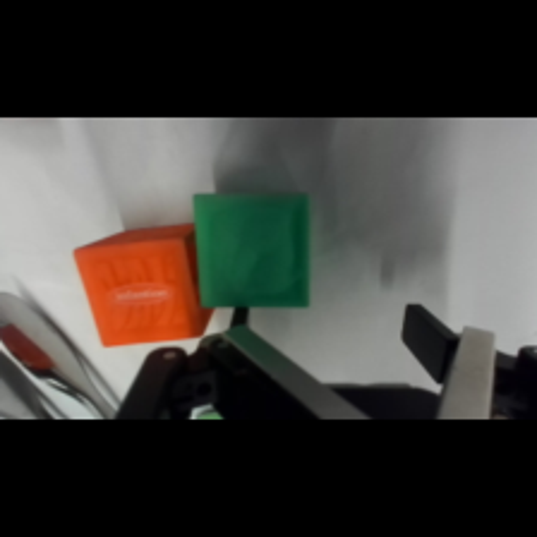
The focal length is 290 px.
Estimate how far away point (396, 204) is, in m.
0.178
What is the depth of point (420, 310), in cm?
13.4
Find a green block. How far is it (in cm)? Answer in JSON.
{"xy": [252, 250], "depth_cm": 13.1}
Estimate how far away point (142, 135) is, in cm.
17.0
